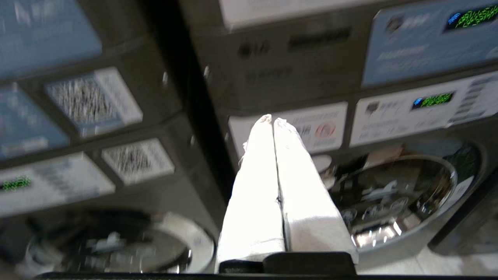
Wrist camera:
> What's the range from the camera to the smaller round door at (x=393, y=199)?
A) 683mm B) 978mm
A
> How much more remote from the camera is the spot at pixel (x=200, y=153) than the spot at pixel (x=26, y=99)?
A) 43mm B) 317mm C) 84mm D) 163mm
D
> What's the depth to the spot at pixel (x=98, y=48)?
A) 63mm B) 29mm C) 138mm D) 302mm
D
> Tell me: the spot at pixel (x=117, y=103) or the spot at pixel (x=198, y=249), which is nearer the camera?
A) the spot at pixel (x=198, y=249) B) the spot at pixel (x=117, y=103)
B
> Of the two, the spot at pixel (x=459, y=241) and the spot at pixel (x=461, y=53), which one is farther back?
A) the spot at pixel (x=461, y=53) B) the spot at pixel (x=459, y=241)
B
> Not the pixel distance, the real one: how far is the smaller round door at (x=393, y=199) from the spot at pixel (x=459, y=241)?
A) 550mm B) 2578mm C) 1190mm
A
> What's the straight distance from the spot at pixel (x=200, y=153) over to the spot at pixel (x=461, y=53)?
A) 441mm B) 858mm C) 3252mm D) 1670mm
A
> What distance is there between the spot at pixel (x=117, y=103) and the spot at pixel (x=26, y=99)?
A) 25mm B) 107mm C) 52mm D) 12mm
B
